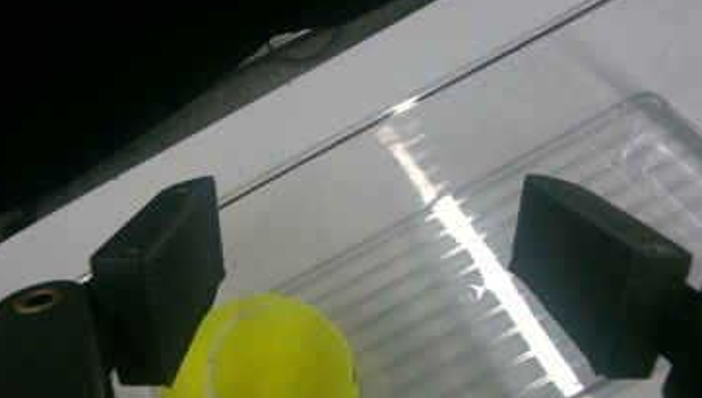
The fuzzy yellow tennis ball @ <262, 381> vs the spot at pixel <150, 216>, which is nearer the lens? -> the spot at pixel <150, 216>
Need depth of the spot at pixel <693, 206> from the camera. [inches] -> 7 in
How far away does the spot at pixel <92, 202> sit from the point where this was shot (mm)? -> 264 mm
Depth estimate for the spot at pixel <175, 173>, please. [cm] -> 26 cm
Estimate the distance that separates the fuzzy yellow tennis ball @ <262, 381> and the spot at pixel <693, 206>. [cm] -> 18 cm
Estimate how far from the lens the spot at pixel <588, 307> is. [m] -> 0.08 m
